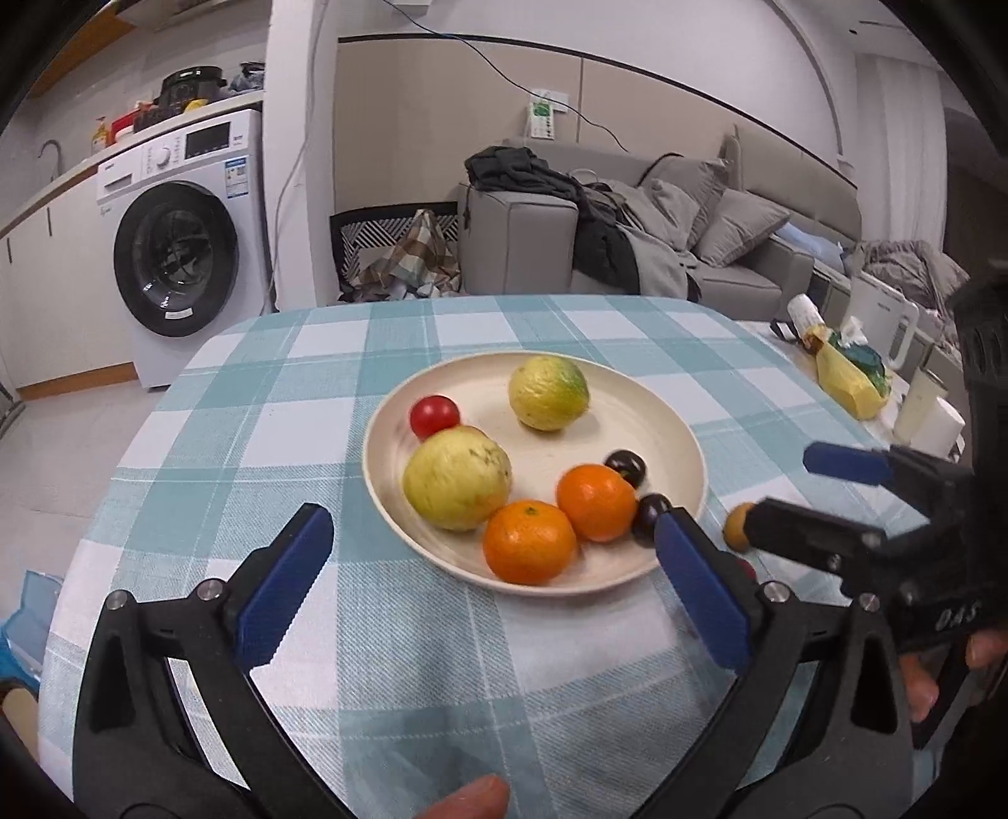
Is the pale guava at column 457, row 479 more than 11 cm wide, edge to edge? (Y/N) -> N.
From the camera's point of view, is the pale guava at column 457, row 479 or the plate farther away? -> The plate.
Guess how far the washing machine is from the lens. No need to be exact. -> Roughly 97 cm.
